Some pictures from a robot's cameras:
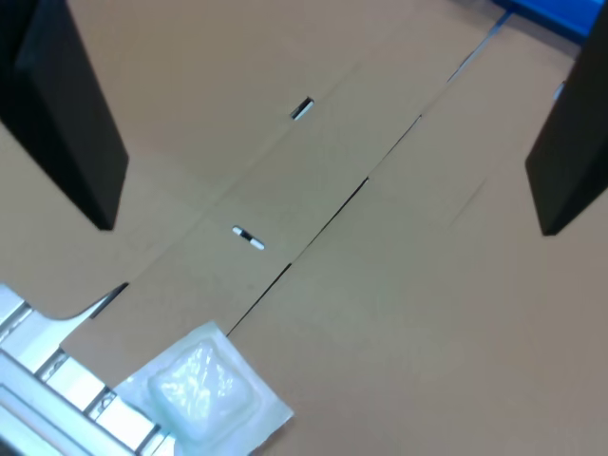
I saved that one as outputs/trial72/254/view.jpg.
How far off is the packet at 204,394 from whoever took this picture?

0.327 m

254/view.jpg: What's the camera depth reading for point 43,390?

0.353 m

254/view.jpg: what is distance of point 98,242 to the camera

0.405 m

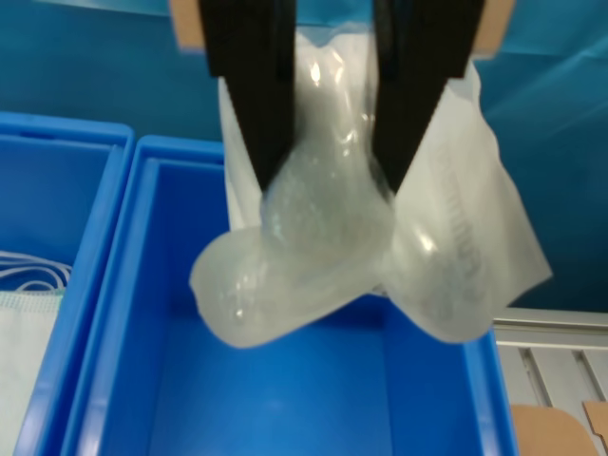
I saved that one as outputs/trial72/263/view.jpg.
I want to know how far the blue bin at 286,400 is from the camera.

0.333 m

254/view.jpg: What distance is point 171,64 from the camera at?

0.494 m

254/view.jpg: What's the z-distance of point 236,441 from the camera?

0.337 m

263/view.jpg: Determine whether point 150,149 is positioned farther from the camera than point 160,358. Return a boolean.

False

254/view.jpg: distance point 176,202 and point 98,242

0.060 m

